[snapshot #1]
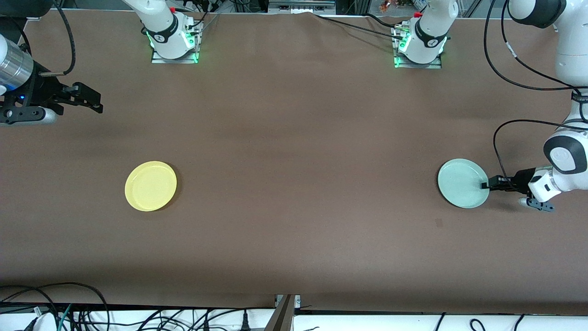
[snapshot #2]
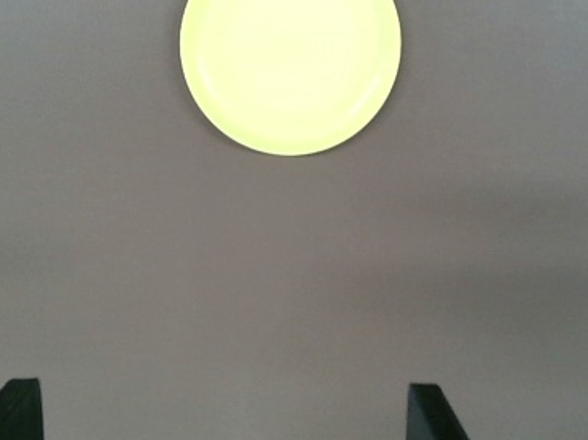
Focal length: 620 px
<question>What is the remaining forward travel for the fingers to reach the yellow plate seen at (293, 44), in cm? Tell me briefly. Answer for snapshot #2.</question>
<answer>38.3 cm in the pointing direction.</answer>
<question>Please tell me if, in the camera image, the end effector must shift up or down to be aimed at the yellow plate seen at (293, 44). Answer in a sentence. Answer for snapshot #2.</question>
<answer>Nudge it up.</answer>
